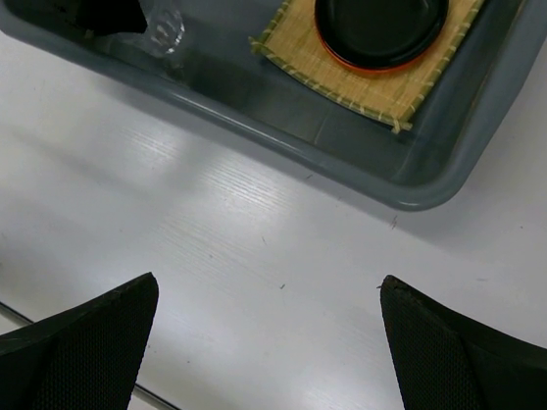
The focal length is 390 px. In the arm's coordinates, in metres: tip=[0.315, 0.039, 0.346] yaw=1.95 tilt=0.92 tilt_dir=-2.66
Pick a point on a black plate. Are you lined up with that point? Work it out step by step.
Black plate: at (373, 34)
Where the gripper would land if lowered vertically: (315, 260)
Error right in the picture ≈ 0.071 m
Error up in the picture ≈ 0.265 m
Picture right, in the arm's axes = (cos(yaw), sin(yaw)) = (cos(1.95), sin(1.95)) = (-0.370, 0.929)
Picture up, in the arm's axes = (-sin(yaw), cos(yaw)) = (-0.929, -0.370)
Move = error right * picture right + error up * picture up = 0.071 * (-0.370, 0.929) + 0.265 * (-0.929, -0.370) = (-0.272, -0.032) m
Target = tip + move = (0.315, 0.039) + (-0.272, -0.032) = (0.043, 0.007) m
Distance to move = sqrt((-0.272)^2 + (-0.032)^2) = 0.274 m
Lined up (within 0.02 m)? 0.274 >= 0.02, so no
